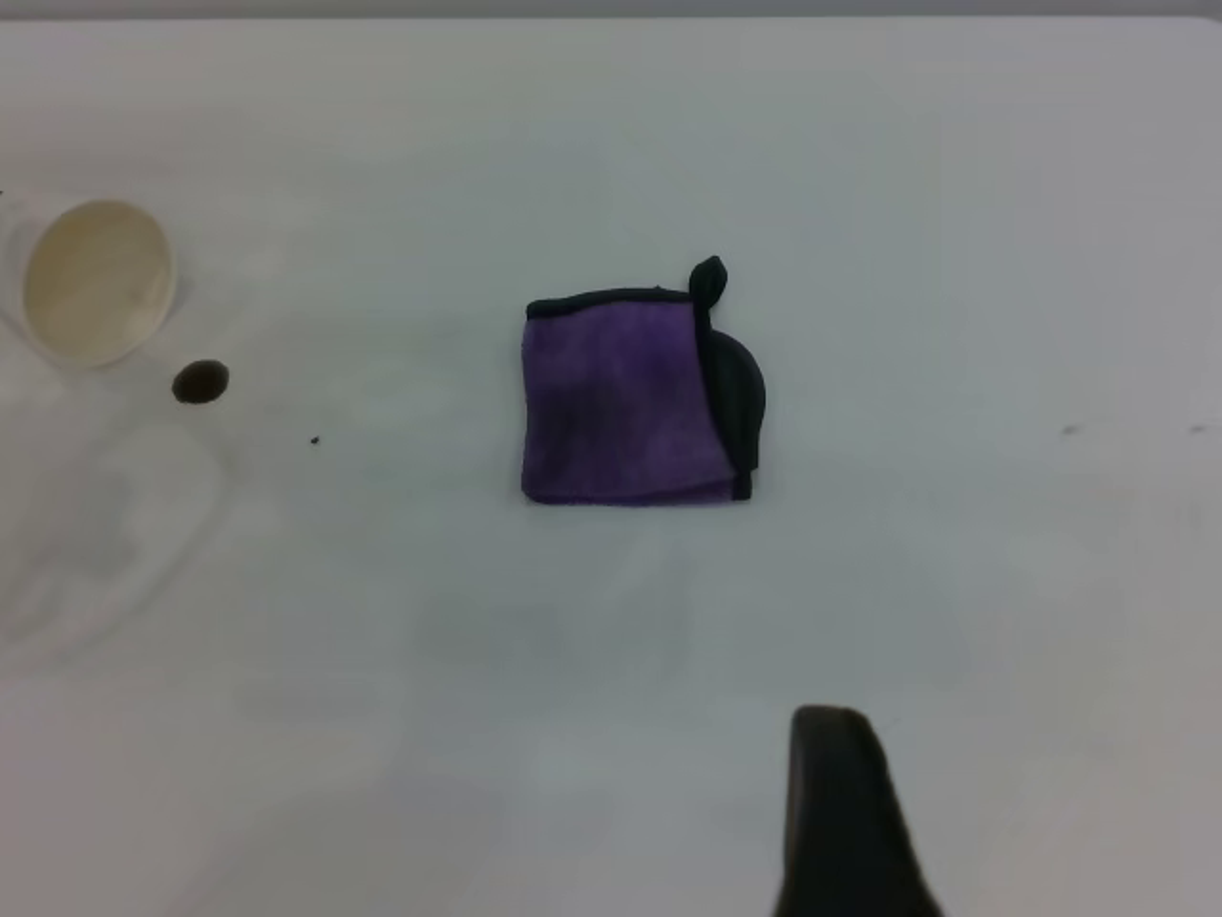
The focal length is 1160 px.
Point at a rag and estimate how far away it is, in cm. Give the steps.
Location: (631, 404)
Edges: (524, 381), (762, 381)
Size in pixels = 762 - 524 = 238 px
Physical size ≈ 12.1 cm
Depth = focal length · physical size / size in pixels = 1160 · 12.1 / 238 = 59.0 cm
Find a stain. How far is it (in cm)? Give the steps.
Location: (197, 383)
Edges: (172, 382), (228, 382)
Size in pixels = 228 - 172 = 56 px
Physical size ≈ 2.9 cm
Depth = focal length · physical size / size in pixels = 1160 · 2.9 / 56 = 60.1 cm
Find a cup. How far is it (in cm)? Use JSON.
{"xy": [96, 285], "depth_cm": 63.3}
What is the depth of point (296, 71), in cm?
74.0
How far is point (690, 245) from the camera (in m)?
0.644
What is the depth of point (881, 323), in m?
0.608
